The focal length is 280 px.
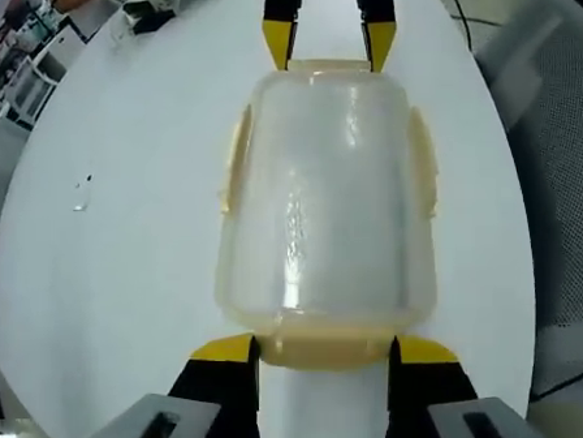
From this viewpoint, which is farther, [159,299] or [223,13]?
[223,13]

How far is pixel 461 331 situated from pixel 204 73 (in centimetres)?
45.3

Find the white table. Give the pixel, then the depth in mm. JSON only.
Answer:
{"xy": [121, 239], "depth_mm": 295}

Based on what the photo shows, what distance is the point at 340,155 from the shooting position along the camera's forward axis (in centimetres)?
17.1

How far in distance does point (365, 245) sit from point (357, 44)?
11.79 inches

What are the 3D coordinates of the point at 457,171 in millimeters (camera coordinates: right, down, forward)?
(158, -45, 227)

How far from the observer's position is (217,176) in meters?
0.287

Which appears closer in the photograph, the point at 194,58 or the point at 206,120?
the point at 206,120

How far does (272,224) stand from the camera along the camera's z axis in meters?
0.168

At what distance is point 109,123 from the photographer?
1.293ft

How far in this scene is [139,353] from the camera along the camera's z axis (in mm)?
241

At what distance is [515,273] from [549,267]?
0.065 m

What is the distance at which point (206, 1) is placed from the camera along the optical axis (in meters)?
0.494

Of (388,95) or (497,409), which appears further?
(388,95)

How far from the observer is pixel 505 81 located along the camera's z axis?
24.8cm

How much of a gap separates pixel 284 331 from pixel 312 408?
13.5cm

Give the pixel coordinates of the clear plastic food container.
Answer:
(327,206)

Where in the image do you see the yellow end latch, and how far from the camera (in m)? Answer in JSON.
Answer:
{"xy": [327, 348], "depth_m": 0.110}

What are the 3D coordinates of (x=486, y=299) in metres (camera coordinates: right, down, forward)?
(0.162, 0.071, 0.184)

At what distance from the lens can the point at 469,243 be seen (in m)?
0.204
